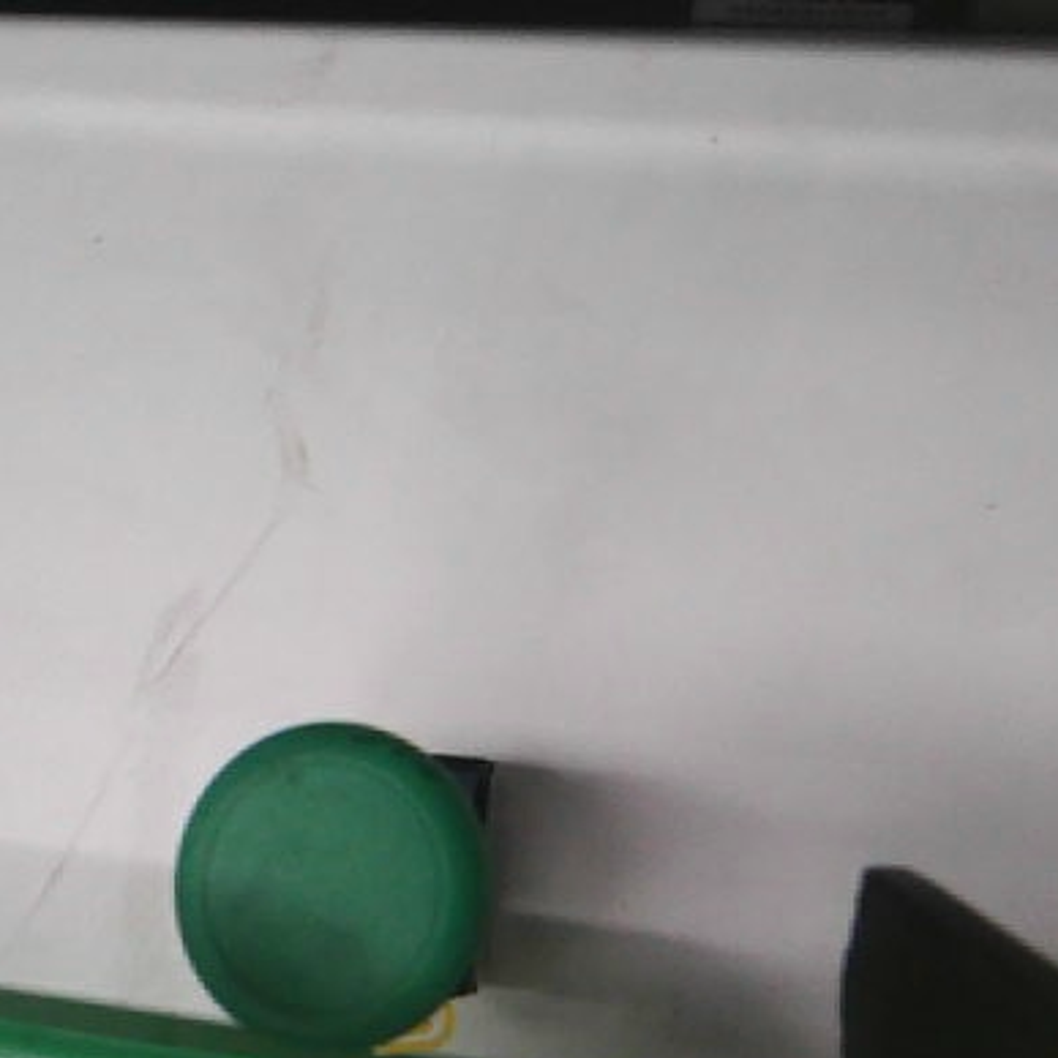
Operator: Which way should I slide the picture under the crop box to centre the green cap at (331,857), right or left?
Robot: right
Operator: If I pad the canvas so the green cap at (331,857) ends up centred, which side needs the extra padding, right or left?
Robot: left
